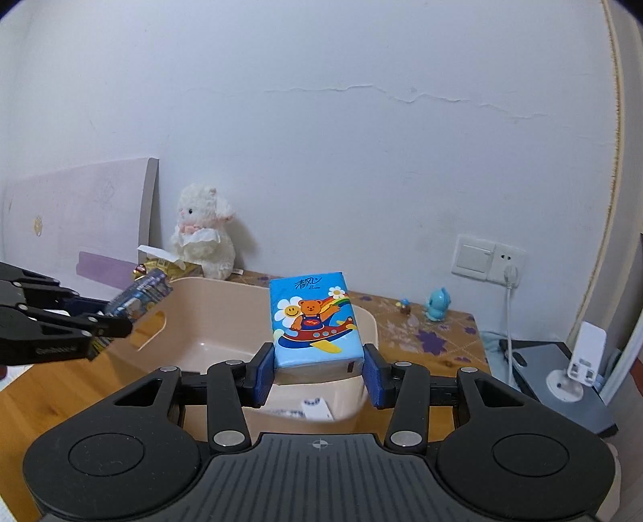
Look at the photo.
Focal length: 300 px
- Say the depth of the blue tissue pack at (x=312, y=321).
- That's 14.5 centimetres.
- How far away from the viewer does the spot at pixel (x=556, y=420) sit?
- Looks like 5.2 centimetres.
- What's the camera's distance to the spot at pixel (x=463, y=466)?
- It's 4.6 centimetres away.
